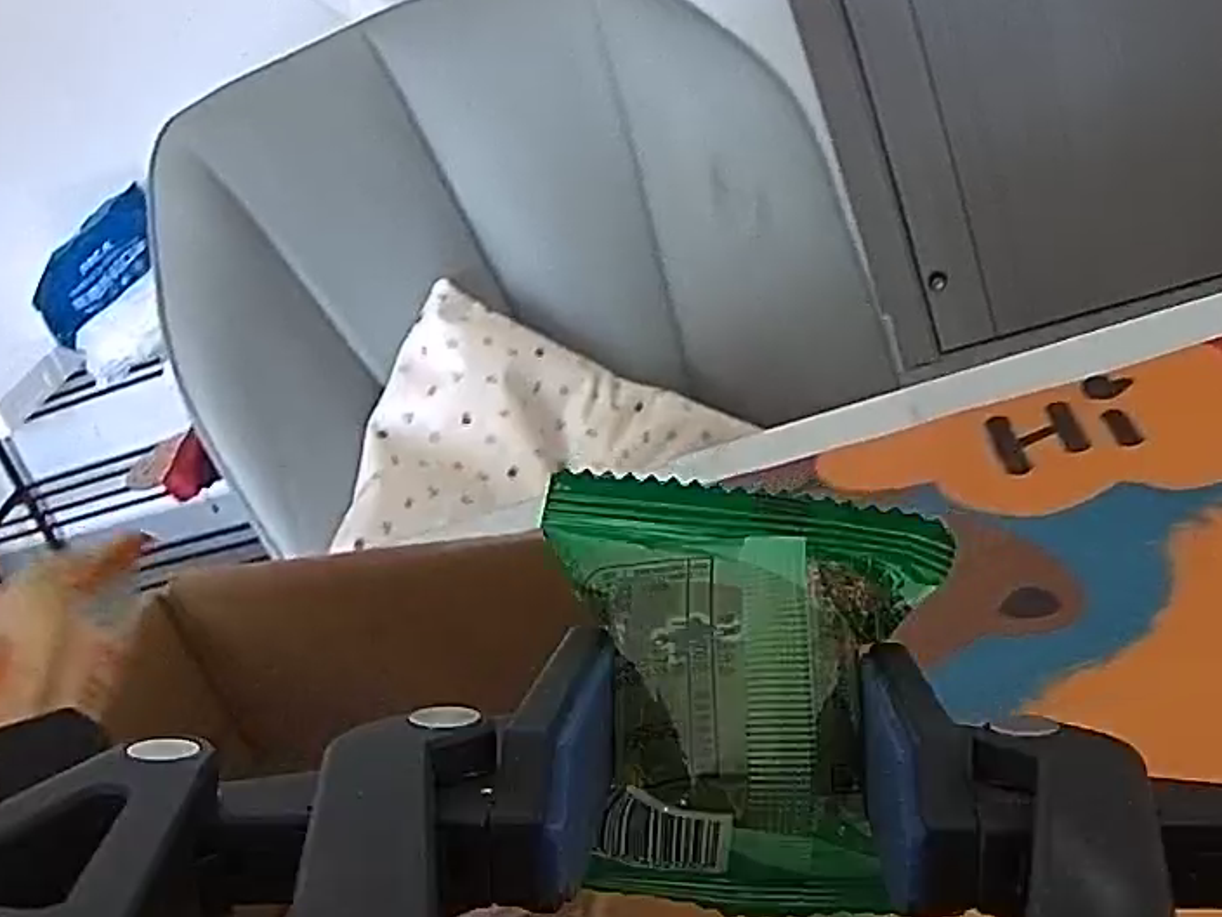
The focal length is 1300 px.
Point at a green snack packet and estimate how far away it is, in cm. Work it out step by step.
Pixel: (740, 606)
Edge pixels: (708, 905), (752, 493)
Apparent size = sqrt((752 - 708)^2 + (905 - 493)^2) = 414 px
Actual size ≈ 4.0 cm
Distance from the camera = focal length * actual size / apparent size = 1300 * 4.0 / 414 = 12.6 cm
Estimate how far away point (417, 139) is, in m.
0.902
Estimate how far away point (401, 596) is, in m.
0.295
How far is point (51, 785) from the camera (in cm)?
8.1
